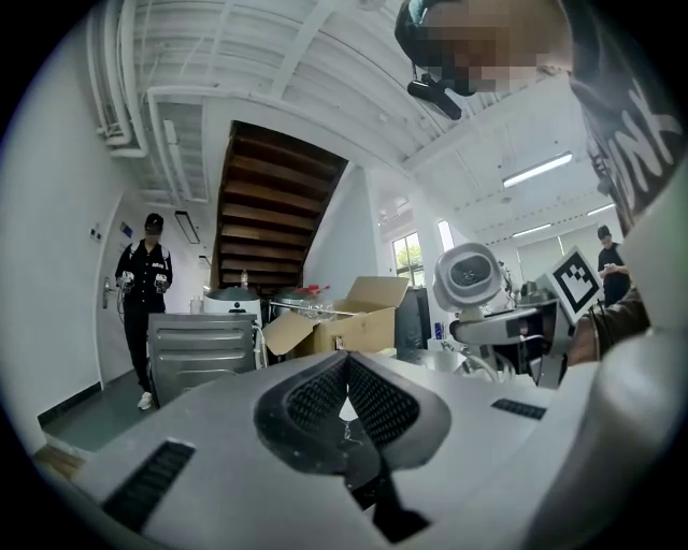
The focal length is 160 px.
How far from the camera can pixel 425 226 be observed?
193.9 centimetres

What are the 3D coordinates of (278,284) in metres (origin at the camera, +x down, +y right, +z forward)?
(0.155, -1.128, 2.578)

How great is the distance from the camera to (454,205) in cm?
278.3

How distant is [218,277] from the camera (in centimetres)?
196.6

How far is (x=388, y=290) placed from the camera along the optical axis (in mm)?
1223

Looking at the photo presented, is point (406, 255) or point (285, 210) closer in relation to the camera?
point (285, 210)

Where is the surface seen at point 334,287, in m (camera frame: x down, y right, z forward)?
(0.154, -0.146, 1.970)

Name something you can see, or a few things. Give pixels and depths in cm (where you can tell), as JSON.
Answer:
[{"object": "standing person", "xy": [141, 301]}, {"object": "metal cabinet", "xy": [204, 349], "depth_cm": 55.1}]

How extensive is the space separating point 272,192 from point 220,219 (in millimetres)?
691

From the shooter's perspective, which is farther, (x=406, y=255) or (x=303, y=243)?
(x=406, y=255)

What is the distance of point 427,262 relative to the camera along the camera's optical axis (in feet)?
6.237

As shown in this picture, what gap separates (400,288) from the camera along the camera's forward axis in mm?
1158

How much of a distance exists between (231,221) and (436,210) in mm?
3185

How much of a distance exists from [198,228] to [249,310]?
2.588 meters

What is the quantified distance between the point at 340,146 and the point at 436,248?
1562 millimetres

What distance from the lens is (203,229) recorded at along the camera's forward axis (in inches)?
99.33

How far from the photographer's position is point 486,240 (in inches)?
176.62

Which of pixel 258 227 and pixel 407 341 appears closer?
pixel 407 341
